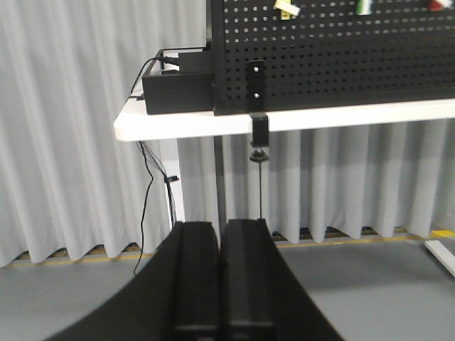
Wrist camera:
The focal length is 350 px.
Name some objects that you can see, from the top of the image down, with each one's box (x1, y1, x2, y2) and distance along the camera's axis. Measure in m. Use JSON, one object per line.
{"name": "black pegboard", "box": [211, 0, 455, 114], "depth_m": 0.615}
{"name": "white curtain", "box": [0, 0, 455, 266], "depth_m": 1.264}
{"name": "black box", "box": [142, 48, 213, 114], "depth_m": 0.654}
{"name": "white panel", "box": [114, 99, 455, 141], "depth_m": 0.632}
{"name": "white panel", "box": [159, 139, 186, 230], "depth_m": 0.905}
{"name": "yellow object", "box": [431, 229, 455, 238], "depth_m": 1.651}
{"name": "white panel", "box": [424, 240, 455, 276], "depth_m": 1.487}

